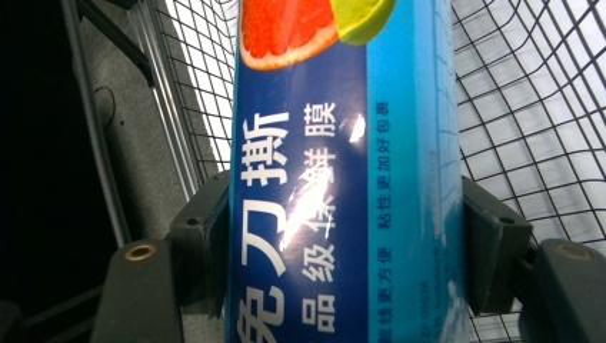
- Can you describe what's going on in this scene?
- A gripper with dark fingers is holding a shiny blue package with white Chinese writing and pictures of citrus fruit on it. Behind it is a wire mesh basket or rack, with a grey floor and a dark area off to the left.
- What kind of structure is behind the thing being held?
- A wire mesh basket or rack
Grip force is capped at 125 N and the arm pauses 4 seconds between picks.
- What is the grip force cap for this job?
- 125 N
- Where along the depth axis is the spot at pixel (19, 50), counting from the camera? Answer in a sentence.
- It's roughly 95.3 cm from the lens.
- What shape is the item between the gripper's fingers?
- It is a long, straight-sided package, like an elongated box or tube.
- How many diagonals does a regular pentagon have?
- A regular pentagon has five diagonals.
- Looking at this photo, what's the depth of the blue box seen at (343, 172)? Tell me briefly.
- Close to 6.0 cm.
